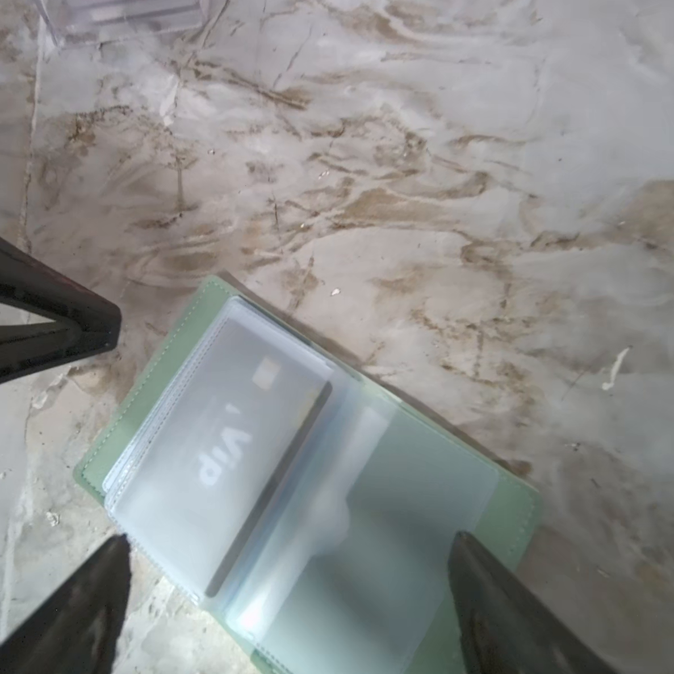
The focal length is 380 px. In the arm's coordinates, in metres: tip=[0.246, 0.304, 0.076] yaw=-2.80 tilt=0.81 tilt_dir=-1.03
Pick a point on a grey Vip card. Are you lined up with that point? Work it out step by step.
Grey Vip card: pixel (225, 448)
Spot straight below the gripper: (314, 528)
Offset right in the picture ≈ -0.034 m
Offset up in the picture ≈ 0.027 m
Picture right, in the arm's axes = (cos(yaw), sin(yaw)) = (cos(-2.80), sin(-2.80)) = (-0.942, -0.335)
Picture up, in the arm's axes = (-sin(yaw), cos(yaw)) = (0.335, -0.942)
Move = offset right × picture right + offset up × picture up = -0.034 × (-0.942, -0.335) + 0.027 × (0.335, -0.942) = (0.041, -0.014) m
Target = tip + move = (0.246, 0.304) + (0.041, -0.014) = (0.287, 0.290) m
Length of the move = √(0.041² + (-0.014)²) = 0.043 m
Lined up (within 0.02 m)? 0.043 ≥ 0.02, so no
